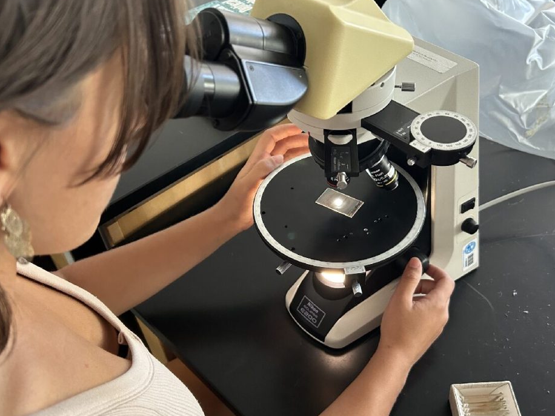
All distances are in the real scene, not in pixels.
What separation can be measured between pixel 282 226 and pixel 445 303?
9.7 inches

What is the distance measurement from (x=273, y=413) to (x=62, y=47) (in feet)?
1.74

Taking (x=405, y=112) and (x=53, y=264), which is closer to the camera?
(x=405, y=112)

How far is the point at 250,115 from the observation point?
1.62 ft

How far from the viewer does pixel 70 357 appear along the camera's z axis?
611mm

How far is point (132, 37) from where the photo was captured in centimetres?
40

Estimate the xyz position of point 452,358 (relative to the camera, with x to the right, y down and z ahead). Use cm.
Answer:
(25, 21, 75)

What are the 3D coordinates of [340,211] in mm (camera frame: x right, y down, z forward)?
(87, 4, 745)

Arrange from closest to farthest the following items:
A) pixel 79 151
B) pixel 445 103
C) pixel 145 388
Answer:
1. pixel 79 151
2. pixel 145 388
3. pixel 445 103

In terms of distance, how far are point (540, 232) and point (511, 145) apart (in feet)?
0.79

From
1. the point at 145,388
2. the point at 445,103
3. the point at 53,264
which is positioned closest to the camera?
the point at 145,388

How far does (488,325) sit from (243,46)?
542mm

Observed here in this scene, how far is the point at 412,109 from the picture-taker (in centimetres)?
69

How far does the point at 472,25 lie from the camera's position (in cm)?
104

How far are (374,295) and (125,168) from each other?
0.44 m

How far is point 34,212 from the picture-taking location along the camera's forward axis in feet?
1.54

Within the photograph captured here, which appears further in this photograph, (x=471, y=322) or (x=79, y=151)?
(x=471, y=322)

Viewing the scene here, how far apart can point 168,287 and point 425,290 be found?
0.41 m

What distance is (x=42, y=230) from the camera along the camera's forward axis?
0.49 m

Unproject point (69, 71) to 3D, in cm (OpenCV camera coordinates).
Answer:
(-14, -9, 37)

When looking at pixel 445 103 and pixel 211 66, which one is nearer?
pixel 211 66

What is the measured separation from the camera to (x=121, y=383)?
597mm

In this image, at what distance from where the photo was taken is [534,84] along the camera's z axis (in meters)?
1.04
